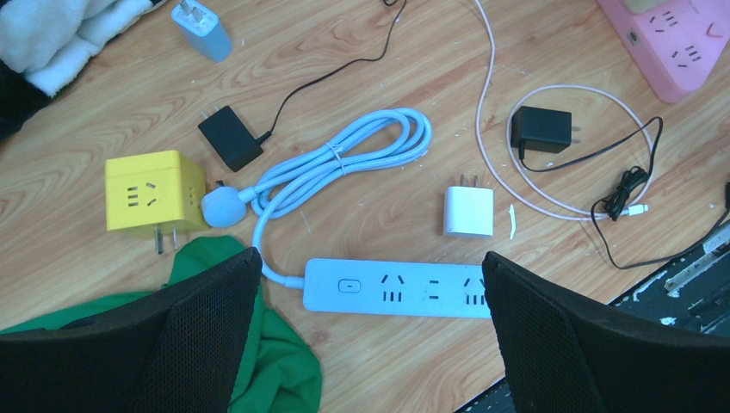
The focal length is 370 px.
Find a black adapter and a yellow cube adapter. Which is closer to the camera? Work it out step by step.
Black adapter: pixel (229, 137), depth ≈ 33.4 cm
Yellow cube adapter: pixel (156, 181), depth ≈ 29.1 cm
Depths: 29.1 < 33.4
Closer to the camera: yellow cube adapter
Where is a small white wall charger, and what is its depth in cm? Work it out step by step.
Pixel: (467, 200)
Endpoints: (468, 236), (469, 186)
Size in pixels = √((469 − 468)² + (236 − 186)²) = 50 px
Real size ≈ 4.5 cm
Depth = focal length × real size / size in pixels = 370 × 4.5 / 50 = 33.3 cm
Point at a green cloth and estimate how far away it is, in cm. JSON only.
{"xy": [277, 386], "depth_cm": 28.5}
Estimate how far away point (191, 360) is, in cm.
9.4
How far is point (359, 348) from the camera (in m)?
0.327
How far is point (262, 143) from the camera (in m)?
0.350
